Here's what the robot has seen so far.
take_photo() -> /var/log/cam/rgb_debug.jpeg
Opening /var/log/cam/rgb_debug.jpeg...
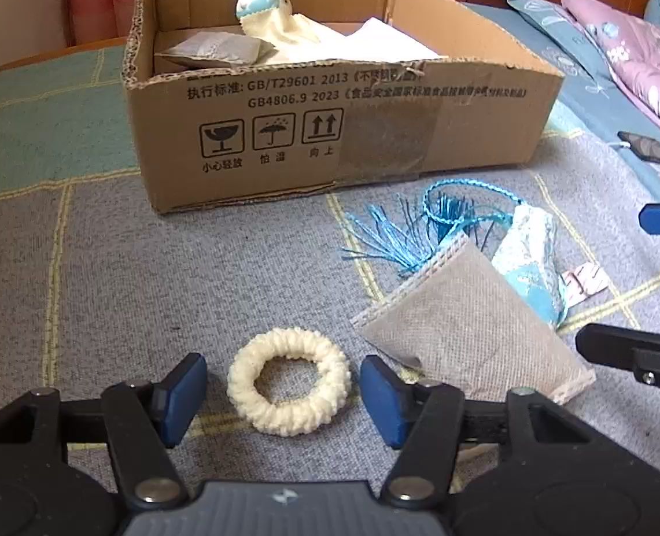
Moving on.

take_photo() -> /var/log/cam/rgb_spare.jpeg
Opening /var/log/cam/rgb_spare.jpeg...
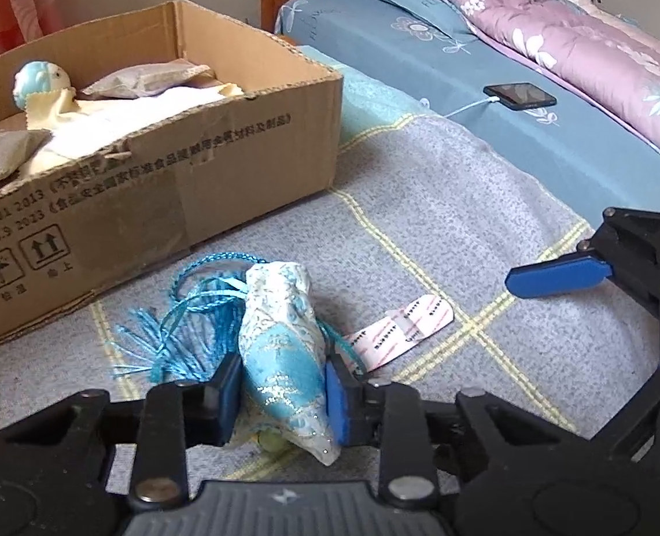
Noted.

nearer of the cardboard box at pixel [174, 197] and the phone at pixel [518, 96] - The cardboard box.
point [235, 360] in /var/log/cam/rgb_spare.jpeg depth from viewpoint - 13.5 cm.
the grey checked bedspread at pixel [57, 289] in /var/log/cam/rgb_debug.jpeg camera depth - 16.9 cm.
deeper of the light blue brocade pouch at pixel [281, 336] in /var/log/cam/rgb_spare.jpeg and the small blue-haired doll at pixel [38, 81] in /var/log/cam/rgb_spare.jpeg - The small blue-haired doll.
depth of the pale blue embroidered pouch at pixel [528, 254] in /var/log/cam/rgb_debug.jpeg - 17.9 cm.
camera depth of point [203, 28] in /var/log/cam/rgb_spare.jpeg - 30.5 cm.
